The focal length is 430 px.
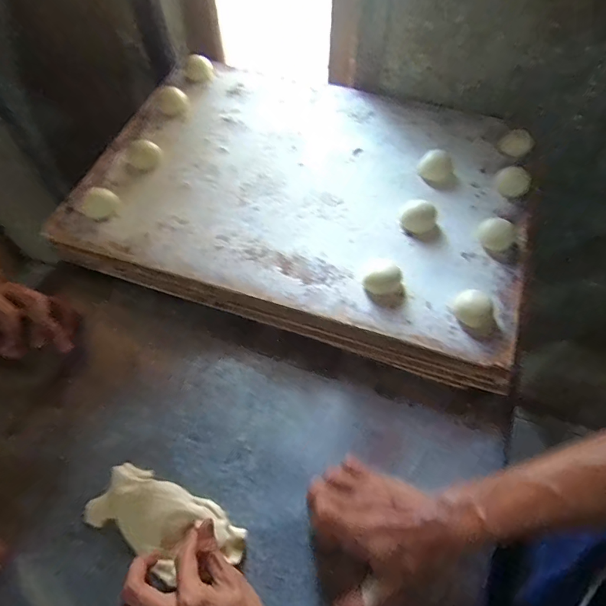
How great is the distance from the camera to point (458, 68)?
678 mm

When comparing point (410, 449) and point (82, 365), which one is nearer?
point (410, 449)

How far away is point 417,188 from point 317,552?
0.462 metres

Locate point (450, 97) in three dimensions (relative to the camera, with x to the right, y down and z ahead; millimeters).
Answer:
(236, -328, 683)

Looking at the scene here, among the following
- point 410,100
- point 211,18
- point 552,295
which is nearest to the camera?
point 410,100

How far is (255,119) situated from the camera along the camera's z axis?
2.241 feet

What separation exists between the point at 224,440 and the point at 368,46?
24.13 inches

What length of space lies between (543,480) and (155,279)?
1.541 feet

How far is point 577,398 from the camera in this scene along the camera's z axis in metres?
1.171

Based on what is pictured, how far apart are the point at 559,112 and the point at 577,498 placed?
0.577 meters

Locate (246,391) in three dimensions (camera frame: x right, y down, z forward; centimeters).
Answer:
(-6.6, 10.4, 50.1)

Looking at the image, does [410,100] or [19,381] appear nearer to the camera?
[19,381]

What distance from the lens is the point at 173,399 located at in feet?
1.639

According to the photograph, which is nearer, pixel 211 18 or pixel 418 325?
pixel 418 325

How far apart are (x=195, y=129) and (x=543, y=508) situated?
0.654 metres

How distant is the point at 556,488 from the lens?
13.94 inches

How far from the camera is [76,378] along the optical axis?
0.521 metres

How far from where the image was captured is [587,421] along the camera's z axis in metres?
1.197

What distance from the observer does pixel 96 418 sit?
0.495 m

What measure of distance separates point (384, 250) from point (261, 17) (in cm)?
60.4

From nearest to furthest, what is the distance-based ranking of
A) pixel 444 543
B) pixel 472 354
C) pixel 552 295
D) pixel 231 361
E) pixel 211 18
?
pixel 444 543 < pixel 472 354 < pixel 231 361 < pixel 211 18 < pixel 552 295

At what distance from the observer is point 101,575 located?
0.412 meters

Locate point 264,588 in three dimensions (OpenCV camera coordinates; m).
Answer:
(-0.036, 0.269, 0.404)
